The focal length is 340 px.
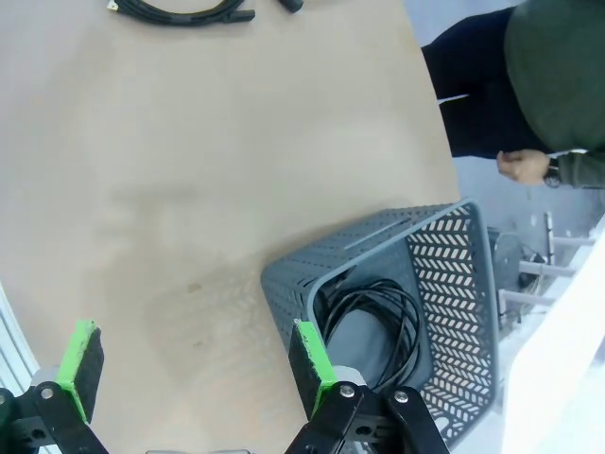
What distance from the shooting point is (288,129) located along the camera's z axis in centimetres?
33.9

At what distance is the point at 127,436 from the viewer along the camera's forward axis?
1.050 feet

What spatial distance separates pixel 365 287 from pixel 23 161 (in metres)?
0.379

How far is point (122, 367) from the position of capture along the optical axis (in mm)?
320

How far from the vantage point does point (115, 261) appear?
1.034 feet

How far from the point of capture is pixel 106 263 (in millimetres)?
311

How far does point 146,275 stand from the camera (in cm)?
33.0

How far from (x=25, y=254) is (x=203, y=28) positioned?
1.011 ft

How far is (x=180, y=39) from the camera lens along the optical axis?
325 mm

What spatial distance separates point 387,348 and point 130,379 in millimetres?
295

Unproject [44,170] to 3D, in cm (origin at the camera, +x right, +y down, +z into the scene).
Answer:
(-24.9, -6.6, 27.2)

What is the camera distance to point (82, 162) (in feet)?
0.958

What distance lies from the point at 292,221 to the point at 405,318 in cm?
16.9

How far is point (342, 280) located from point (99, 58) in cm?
35.1

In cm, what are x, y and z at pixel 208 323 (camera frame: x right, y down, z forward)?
(-9.1, 8.9, 34.0)

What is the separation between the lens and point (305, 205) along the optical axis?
1.116 feet

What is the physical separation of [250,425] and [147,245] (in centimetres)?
22.3

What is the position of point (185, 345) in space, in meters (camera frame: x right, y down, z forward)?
(-0.117, 0.113, 0.337)
